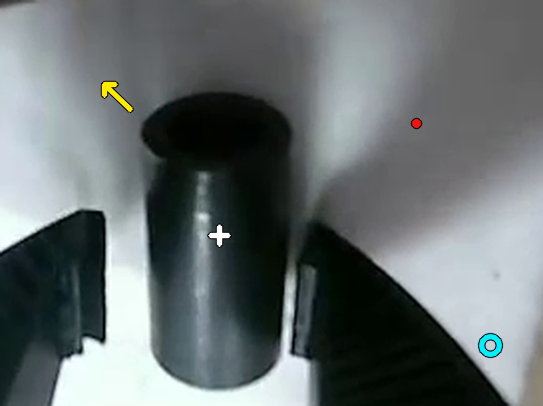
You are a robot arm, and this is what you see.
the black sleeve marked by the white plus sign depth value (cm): 11.7
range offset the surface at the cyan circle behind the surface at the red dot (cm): 2.0
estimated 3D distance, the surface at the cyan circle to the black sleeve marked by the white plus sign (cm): 4.6
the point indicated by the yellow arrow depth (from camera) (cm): 11.6
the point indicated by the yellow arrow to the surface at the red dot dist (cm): 4.1
